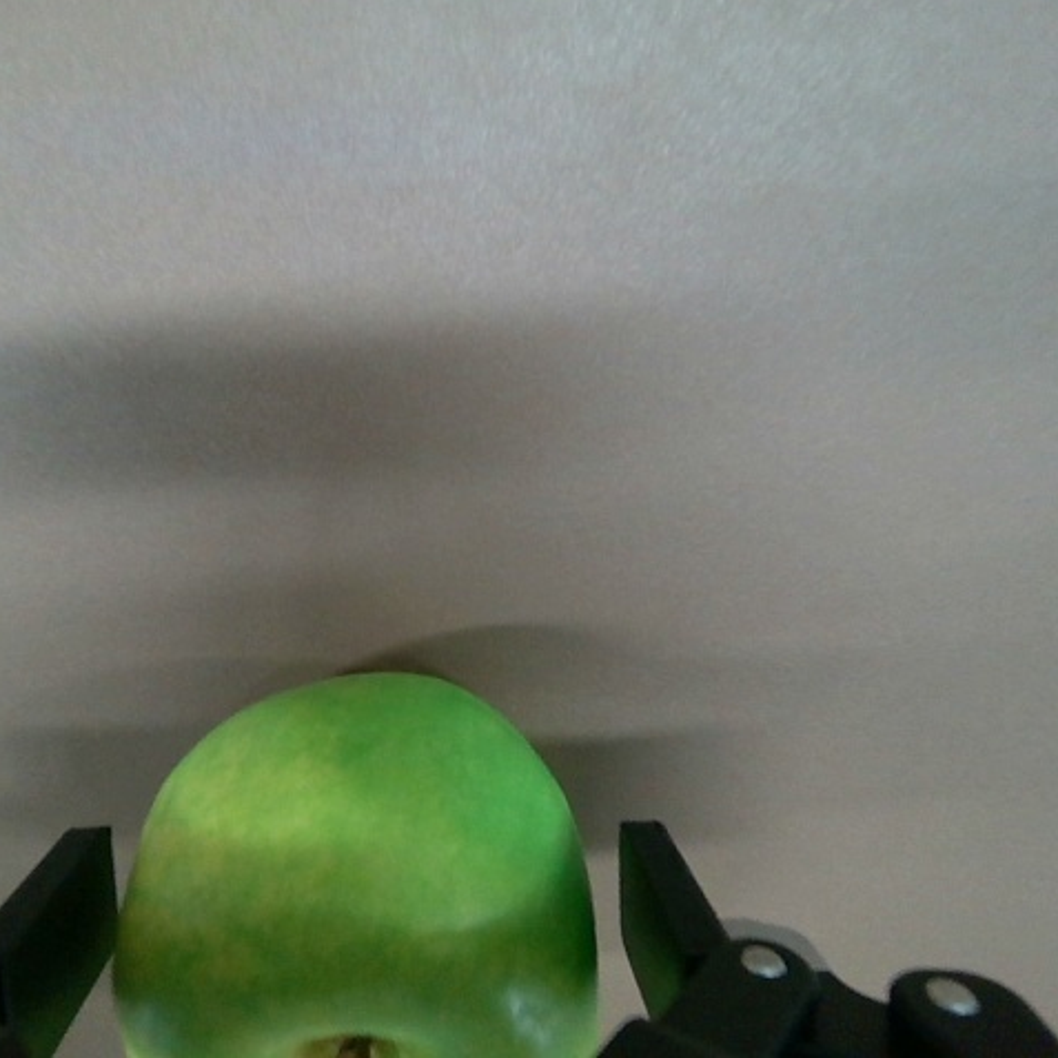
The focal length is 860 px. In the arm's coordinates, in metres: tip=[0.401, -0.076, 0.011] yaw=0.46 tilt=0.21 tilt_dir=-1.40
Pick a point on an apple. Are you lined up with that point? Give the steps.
Apple: at (358, 870)
Spot straight below the gripper: (376, 787)
Offset right in the picture ≈ 0.004 m
Offset up in the picture ≈ 0.026 m, ignoring height (the point only appears below the landing spot because of the viewpoint)
Picture right, in the arm's axes = (cos(yaw), sin(yaw)) = (cos(0.46), sin(0.46)) = (0.896, 0.444)
Picture up, in the arm's axes = (-sin(yaw), cos(yaw)) = (-0.444, 0.896)
Move = offset right · picture right + offset up · picture up = 0.004 · (0.896, 0.444) + 0.026 · (-0.444, 0.896) = (-0.008, 0.025) m
Goal = tip + move = (0.401, -0.076) + (-0.008, 0.025) = (0.393, -0.051) m
Distance to move = √((-0.008)² + 0.025²) = 0.026 m
Lined up (within 0.02 m)? 0.026 ≥ 0.02, so no
